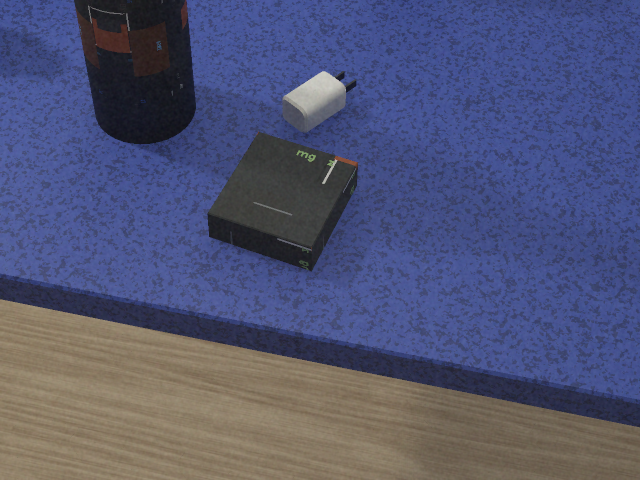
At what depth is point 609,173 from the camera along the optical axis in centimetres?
84.1

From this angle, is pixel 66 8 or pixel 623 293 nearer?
pixel 623 293

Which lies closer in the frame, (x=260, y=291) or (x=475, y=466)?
(x=260, y=291)

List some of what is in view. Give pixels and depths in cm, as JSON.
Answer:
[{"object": "charger", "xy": [315, 100], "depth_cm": 84.8}]

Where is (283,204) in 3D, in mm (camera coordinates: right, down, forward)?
(-25, -24, 782)

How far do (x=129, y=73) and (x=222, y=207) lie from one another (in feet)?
0.378

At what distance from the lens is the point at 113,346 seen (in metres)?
1.643

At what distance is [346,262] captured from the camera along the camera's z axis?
2.575ft

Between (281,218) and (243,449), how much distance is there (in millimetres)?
826

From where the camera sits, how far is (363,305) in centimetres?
76.2

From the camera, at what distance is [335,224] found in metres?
0.802

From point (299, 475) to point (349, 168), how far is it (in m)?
0.802

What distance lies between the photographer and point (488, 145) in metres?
0.857

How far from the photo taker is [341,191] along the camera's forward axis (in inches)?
31.14

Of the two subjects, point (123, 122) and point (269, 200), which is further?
point (123, 122)

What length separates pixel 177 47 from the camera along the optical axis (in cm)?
80.2

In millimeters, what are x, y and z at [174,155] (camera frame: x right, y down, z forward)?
(-106, -62, 845)

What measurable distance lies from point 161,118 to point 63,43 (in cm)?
14.0
